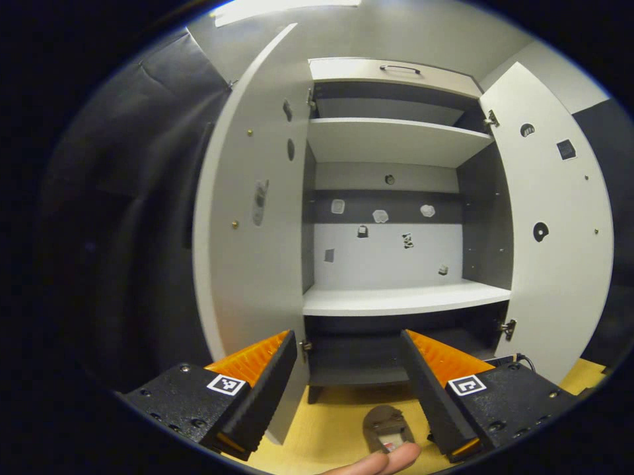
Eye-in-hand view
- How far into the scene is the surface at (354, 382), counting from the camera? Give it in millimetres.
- 372 mm
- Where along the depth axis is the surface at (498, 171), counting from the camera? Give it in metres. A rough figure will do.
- 0.35 m
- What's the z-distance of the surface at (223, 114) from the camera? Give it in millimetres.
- 136 mm
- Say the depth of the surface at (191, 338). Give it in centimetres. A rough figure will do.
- 55 cm
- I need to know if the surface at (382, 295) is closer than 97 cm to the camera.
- yes
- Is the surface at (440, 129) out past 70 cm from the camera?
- no
